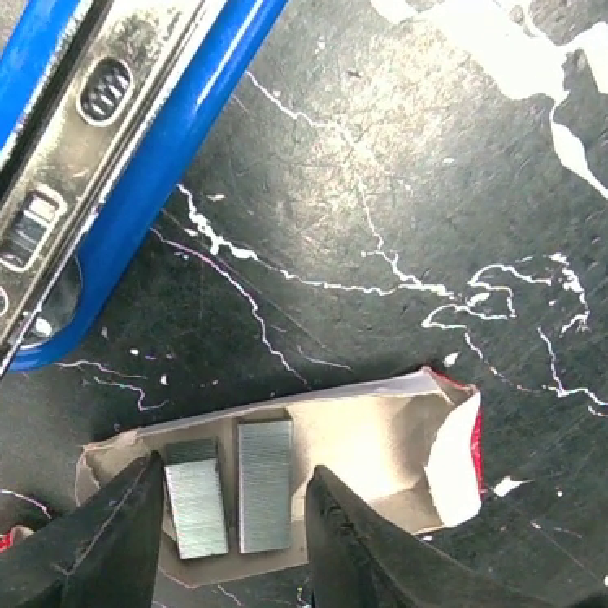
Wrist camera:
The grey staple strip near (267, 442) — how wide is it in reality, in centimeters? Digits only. 1.2
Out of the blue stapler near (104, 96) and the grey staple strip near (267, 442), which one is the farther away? grey staple strip
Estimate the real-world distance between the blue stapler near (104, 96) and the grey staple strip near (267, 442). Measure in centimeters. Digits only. 7.9
